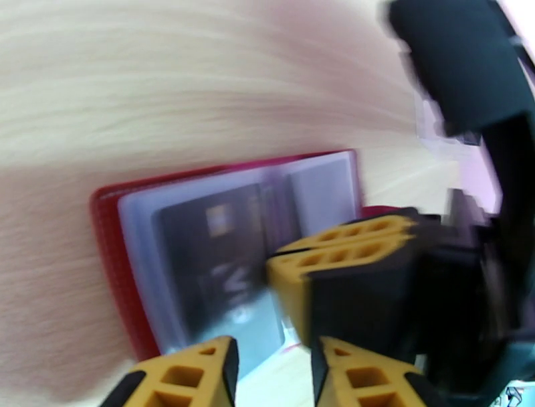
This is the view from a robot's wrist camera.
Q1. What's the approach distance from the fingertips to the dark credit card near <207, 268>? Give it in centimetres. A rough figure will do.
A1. about 2 cm

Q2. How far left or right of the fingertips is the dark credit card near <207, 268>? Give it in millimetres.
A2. left by 26 mm

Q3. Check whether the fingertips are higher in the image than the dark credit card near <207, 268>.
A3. no

